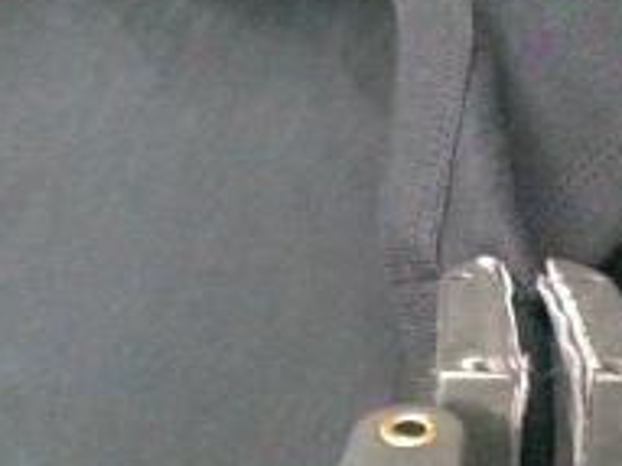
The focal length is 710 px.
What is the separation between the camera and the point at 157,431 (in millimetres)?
176

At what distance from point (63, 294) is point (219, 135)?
63 millimetres

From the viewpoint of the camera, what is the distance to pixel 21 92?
277 millimetres

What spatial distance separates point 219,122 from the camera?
0.732ft

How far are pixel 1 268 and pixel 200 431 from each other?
0.096 meters

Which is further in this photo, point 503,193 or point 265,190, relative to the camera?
point 265,190

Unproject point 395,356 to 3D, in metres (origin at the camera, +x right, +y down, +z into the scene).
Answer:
(0.019, 0.027, 0.155)

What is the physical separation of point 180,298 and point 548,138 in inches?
4.51

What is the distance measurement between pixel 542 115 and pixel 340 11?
0.397 feet

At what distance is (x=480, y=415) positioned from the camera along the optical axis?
0.230 feet

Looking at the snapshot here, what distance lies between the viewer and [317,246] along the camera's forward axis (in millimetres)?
182

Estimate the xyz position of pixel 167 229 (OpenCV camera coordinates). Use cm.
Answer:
(-3.9, -0.1, 21.0)

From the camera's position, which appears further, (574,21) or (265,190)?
(265,190)

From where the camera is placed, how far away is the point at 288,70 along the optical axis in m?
0.221

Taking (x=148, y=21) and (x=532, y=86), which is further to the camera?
(x=148, y=21)

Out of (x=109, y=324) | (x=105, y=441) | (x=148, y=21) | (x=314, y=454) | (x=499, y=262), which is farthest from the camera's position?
(x=148, y=21)

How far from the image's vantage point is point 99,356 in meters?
0.197

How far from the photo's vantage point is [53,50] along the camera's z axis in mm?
282

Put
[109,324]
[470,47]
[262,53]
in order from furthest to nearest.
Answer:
[262,53]
[109,324]
[470,47]

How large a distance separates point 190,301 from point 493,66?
10.3cm

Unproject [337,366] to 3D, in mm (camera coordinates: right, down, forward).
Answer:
(6, 30, 161)

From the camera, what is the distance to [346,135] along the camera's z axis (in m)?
0.196

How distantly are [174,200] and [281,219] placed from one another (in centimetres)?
3.8
